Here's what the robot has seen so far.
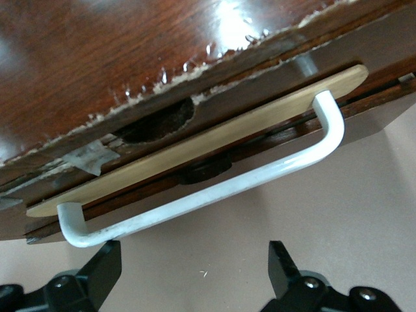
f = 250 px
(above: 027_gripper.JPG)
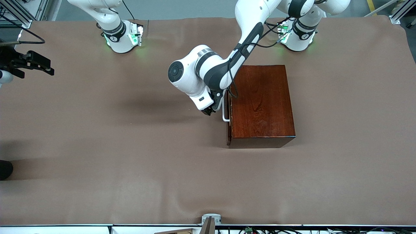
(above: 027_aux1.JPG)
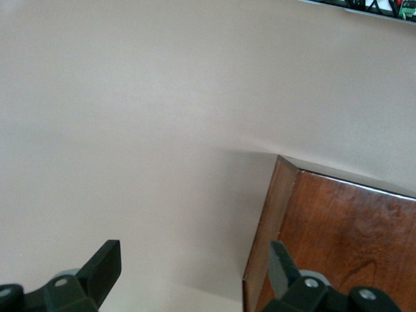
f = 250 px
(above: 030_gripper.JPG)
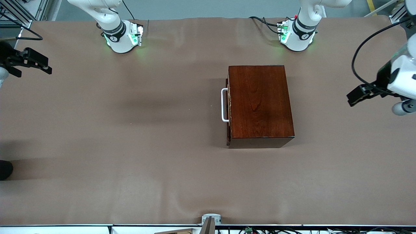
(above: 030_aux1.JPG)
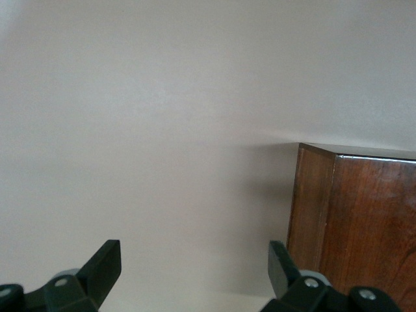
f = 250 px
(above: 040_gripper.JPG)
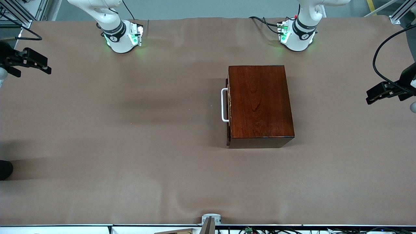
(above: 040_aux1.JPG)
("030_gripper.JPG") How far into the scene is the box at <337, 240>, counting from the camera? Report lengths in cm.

41.0 cm.

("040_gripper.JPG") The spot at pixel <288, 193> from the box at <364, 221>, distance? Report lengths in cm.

22.5 cm.

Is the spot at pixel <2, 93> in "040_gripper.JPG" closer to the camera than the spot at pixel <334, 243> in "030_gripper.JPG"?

No.

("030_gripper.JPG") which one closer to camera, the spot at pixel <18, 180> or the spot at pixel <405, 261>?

The spot at pixel <405, 261>.

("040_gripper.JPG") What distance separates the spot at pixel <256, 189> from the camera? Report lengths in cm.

61.5 cm.

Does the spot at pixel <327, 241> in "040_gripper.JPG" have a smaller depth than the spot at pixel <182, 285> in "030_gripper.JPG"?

Yes.

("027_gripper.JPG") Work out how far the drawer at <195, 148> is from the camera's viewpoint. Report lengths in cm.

13.1 cm.

